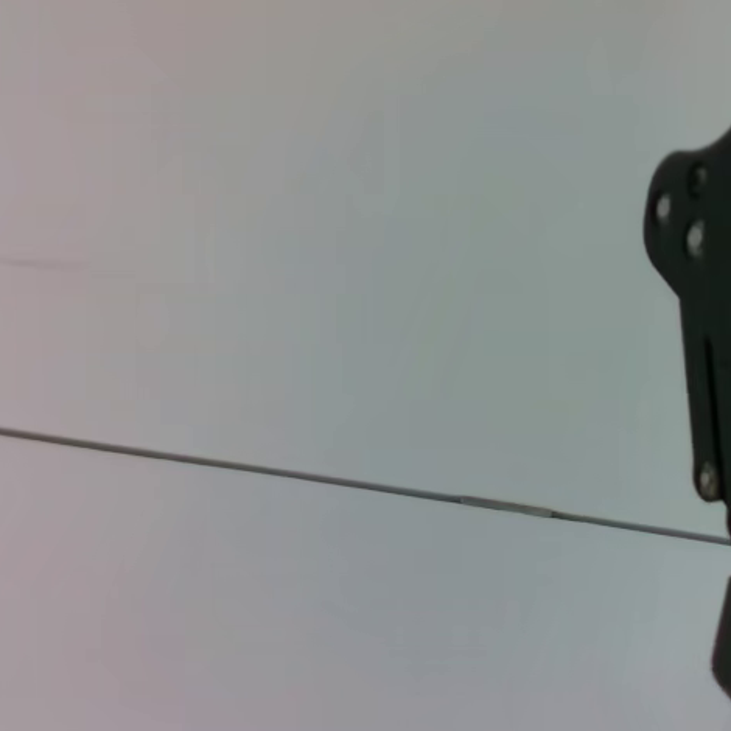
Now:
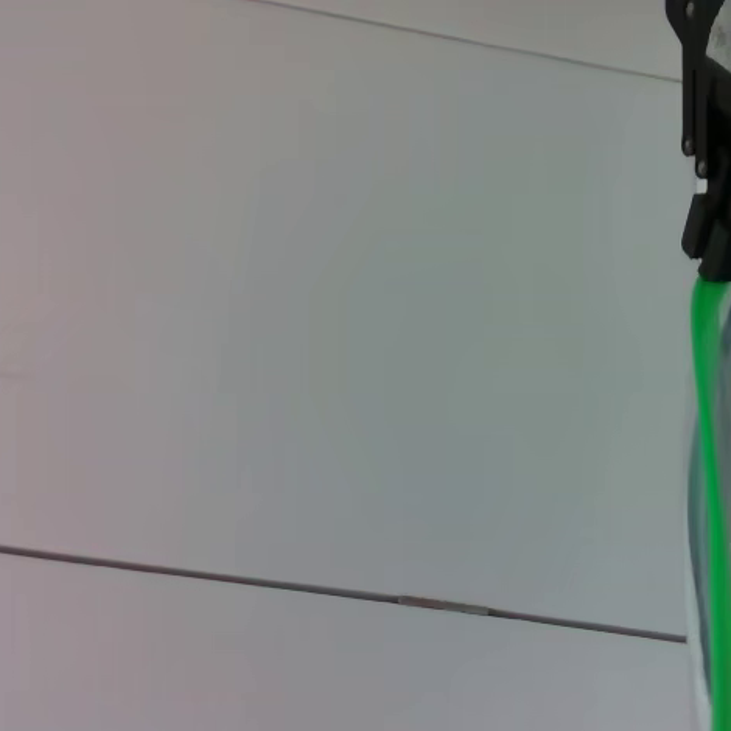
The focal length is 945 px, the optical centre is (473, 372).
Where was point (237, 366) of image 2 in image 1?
[297, 254]
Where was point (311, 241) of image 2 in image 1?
[372, 125]
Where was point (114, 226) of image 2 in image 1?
[170, 108]
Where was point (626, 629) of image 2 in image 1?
[692, 527]
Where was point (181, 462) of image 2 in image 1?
[242, 352]
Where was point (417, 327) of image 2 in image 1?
[481, 216]
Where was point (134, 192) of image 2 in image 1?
[189, 72]
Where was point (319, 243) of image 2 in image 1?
[380, 127]
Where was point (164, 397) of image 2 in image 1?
[224, 285]
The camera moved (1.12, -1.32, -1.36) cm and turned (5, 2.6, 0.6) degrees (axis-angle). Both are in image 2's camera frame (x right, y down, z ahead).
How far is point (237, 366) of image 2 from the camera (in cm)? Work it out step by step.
In image 1: (297, 254)
Lens distortion: small
Without the rotation = (297, 254) rotated by (-5, -2.6, -0.6) degrees = (253, 338)
Disparity in y = 338 − 366 = -28 px
Pixels from centre = 338 − 372 = -34 px
Depth = (focal length × move down − pixels from centre × move ahead) ÷ disparity = (945 × (-1.32) − (-34) × (-1.36)) ÷ (-28) = (-1247.4 − 46.24) ÷ (-28) = -1293.64 ÷ (-28) = 46.2 cm
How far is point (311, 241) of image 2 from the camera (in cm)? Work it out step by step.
In image 1: (372, 125)
Lens distortion: small
Without the rotation = (372, 125) rotated by (-5, -2.6, -0.6) degrees = (329, 211)
Disparity in y = 211 − 241 = -30 px
Pixels from centre = 211 − 372 = -161 px
Depth = (focal length × move down − pixels from centre × move ahead) ÷ disparity = (945 × (-1.32) − (-161) × (-1.36)) ÷ (-30) = (-1247.4 − 218.96) ÷ (-30) = -1466.36 ÷ (-30) = 48.9 cm
